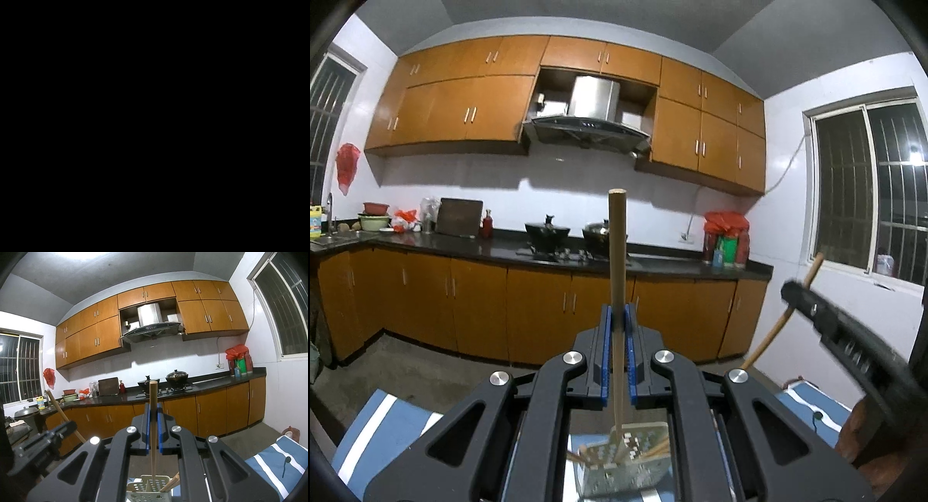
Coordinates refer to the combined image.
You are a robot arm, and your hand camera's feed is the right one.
Q: From where this photo was taken, how far away is the point at (687, 231)? Use meters. Digits only.
A: 2.09
Q: What's the distance to the point at (516, 131) from the camera position? Use meters. Digits only.
A: 1.33
Q: Is the gap between the camera and the point at (562, 296) smaller than 2 m? Answer yes or no.
A: Yes
